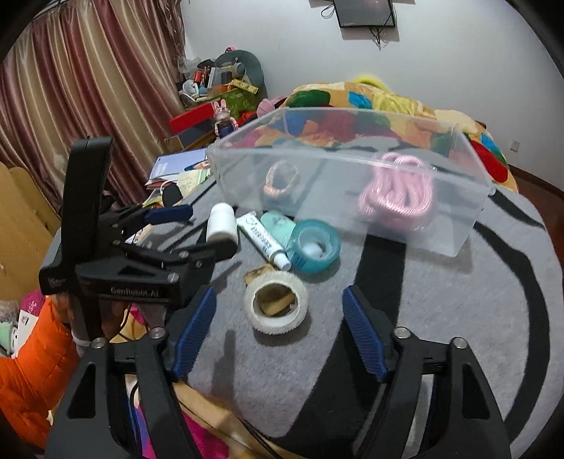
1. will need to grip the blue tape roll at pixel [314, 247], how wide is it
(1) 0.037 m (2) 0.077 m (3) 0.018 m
1
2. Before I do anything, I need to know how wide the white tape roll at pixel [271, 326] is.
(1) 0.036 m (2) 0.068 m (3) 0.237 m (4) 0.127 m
1
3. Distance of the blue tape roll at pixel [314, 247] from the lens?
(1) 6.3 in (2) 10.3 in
1
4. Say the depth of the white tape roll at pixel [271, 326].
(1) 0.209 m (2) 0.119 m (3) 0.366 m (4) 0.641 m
2
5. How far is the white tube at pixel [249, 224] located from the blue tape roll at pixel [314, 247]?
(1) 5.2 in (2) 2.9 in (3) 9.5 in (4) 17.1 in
2
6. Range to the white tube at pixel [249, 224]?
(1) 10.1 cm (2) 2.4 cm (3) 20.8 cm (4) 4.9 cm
3
